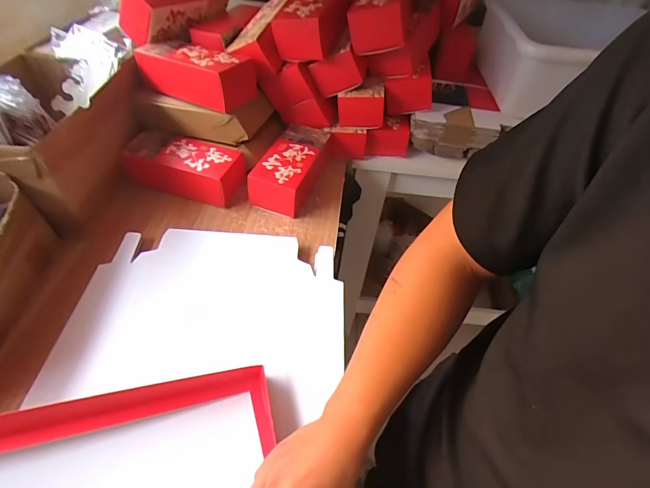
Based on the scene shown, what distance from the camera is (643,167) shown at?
183 mm

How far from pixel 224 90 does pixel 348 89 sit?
0.241 metres

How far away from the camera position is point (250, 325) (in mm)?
567

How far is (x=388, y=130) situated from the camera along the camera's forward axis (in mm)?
757

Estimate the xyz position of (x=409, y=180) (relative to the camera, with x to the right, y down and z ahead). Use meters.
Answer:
(0.195, -0.146, 0.842)

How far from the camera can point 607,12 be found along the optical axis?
1011 mm

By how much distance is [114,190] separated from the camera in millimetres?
609

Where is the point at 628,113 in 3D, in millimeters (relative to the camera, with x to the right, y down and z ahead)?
(155, -67, 188)

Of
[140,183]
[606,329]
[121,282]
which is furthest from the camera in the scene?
[140,183]

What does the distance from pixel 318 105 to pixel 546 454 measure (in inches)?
25.17

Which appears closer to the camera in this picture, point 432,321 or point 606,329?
point 606,329

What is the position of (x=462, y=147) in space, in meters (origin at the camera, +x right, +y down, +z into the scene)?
(0.292, -0.204, 0.778)

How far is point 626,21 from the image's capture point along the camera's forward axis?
105.5 cm

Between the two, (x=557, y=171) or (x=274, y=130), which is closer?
(x=557, y=171)

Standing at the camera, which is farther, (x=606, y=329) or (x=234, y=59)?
(x=234, y=59)

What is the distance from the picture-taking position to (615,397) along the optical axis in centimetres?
18.9

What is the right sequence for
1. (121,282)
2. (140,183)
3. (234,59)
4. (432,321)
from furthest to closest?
(140,183), (234,59), (121,282), (432,321)

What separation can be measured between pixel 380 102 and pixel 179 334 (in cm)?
53.9

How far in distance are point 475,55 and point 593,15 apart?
0.454 m

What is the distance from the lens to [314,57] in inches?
24.99

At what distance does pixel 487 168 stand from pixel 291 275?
0.351 m

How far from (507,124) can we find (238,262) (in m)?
0.603

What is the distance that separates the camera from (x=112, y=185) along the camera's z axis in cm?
60.8
